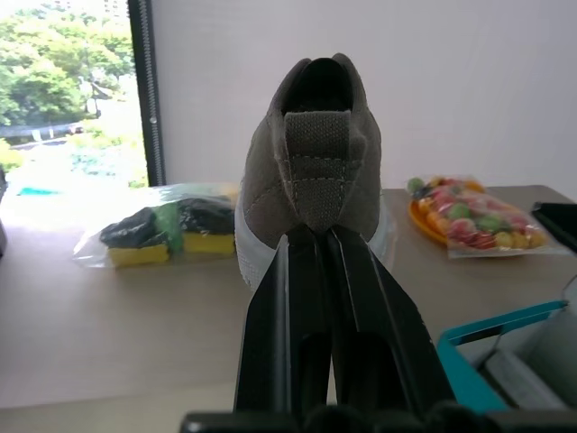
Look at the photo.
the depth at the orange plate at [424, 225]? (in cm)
Approximately 56.4 cm.
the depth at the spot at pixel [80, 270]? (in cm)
Approximately 42.9 cm.
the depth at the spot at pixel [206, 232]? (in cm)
Approximately 46.3 cm.
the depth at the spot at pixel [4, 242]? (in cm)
Approximately 45.2 cm.
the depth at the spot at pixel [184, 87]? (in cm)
Approximately 73.9 cm.
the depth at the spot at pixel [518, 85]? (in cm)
Approximately 77.5 cm.
